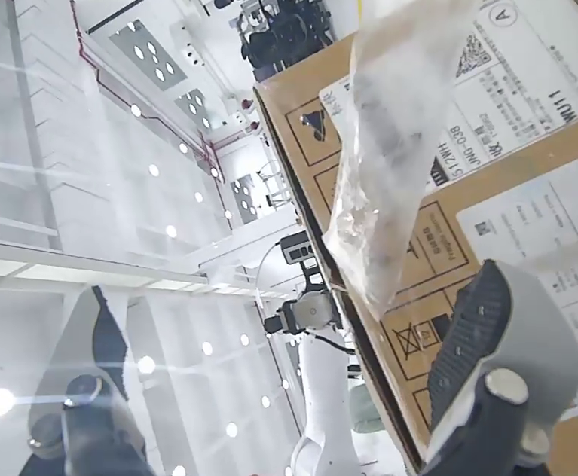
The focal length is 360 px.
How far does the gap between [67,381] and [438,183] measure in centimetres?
16.6

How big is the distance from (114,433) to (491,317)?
3.45 inches

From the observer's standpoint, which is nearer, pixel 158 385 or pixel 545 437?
pixel 545 437

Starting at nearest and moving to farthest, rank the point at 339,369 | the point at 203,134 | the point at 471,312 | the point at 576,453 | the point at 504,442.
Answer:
the point at 504,442, the point at 471,312, the point at 576,453, the point at 339,369, the point at 203,134

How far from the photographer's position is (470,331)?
8.7 cm

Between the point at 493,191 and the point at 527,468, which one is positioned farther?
the point at 493,191

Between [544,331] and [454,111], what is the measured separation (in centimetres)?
13.6

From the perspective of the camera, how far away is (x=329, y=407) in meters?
0.599

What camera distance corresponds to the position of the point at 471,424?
0.067 metres

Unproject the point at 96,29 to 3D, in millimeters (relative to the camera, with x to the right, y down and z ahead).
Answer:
(-2863, -3081, 5412)

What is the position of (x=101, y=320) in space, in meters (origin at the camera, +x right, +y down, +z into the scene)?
(-0.053, 0.023, 0.099)

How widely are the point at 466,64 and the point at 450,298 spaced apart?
4.73 inches

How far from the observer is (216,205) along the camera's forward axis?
7.308 metres

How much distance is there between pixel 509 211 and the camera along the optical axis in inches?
6.42

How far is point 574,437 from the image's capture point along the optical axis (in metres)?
0.139

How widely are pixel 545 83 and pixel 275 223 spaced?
5995 millimetres

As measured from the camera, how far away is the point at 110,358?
94mm

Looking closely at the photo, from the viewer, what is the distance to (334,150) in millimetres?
193

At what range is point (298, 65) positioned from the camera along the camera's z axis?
20.9cm

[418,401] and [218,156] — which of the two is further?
[218,156]

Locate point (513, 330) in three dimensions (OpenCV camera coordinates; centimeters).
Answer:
(5.0, 2.0, 7.7)

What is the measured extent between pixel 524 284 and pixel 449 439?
0.137 ft

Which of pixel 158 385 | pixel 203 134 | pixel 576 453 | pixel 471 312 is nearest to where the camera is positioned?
pixel 471 312
